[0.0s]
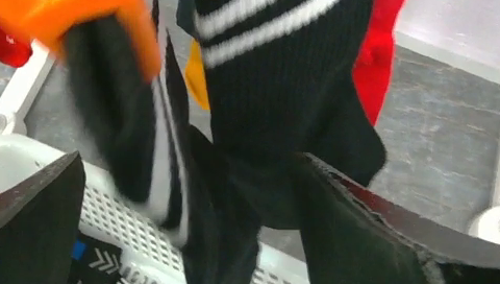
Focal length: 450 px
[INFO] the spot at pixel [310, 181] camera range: 5.2 inches.
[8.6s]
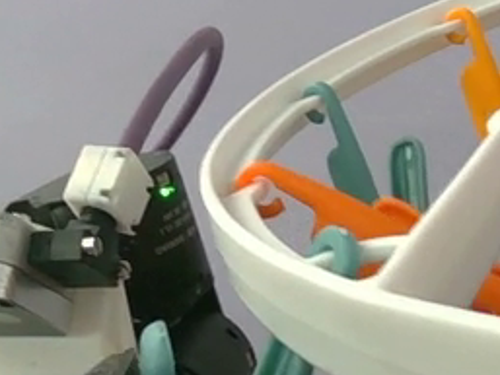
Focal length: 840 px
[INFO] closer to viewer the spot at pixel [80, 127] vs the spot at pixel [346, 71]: The spot at pixel [346, 71].
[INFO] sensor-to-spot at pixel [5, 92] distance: 29.8 inches.
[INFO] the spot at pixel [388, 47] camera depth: 11.0 inches.
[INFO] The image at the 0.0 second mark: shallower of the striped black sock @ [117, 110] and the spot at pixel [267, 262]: The striped black sock @ [117, 110].
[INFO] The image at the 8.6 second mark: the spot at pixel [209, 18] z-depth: 28.5 inches.
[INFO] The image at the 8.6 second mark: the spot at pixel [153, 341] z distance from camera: 5.7 inches.
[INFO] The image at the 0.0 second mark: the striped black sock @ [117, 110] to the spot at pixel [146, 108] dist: 0.3 inches.
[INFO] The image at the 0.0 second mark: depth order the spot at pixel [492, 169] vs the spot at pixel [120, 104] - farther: The spot at pixel [492, 169].
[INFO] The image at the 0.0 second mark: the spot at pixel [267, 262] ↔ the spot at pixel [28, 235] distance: 9.6 inches.
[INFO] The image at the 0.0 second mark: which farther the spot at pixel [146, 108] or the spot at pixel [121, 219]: The spot at pixel [121, 219].
